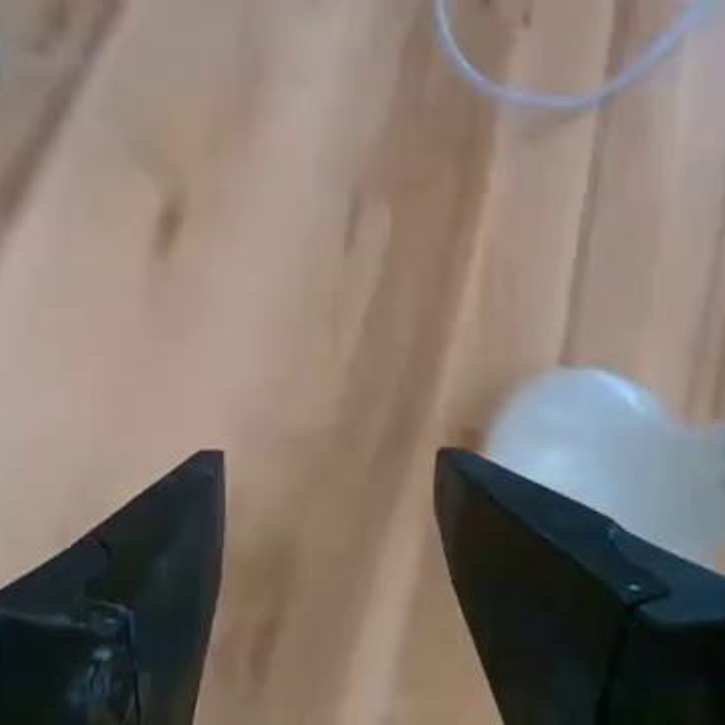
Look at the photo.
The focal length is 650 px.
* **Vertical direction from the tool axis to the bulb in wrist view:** down
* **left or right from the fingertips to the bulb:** right
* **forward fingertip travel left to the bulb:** 15.8 cm
